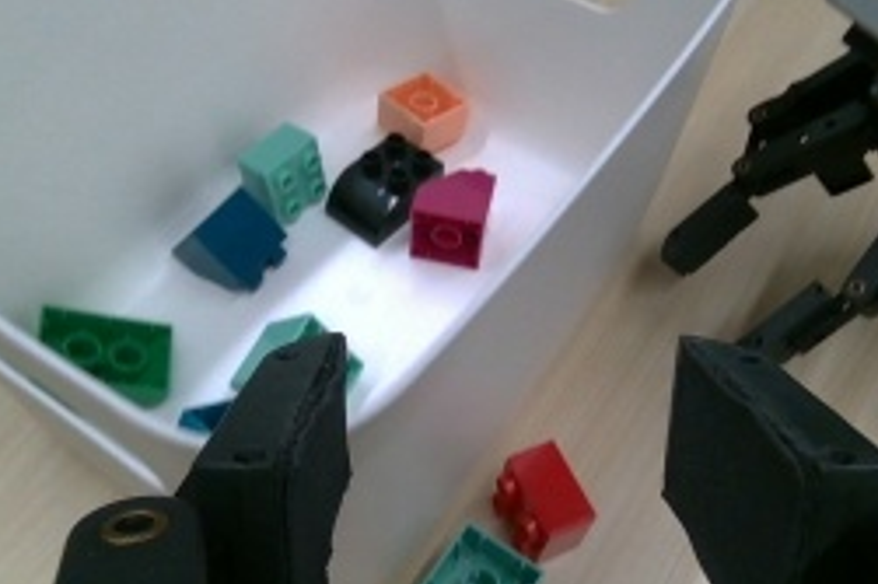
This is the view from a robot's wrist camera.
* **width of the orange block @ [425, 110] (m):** 0.042
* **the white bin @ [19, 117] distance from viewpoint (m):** 0.244
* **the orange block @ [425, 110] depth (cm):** 36.2
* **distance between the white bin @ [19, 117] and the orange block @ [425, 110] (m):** 0.178
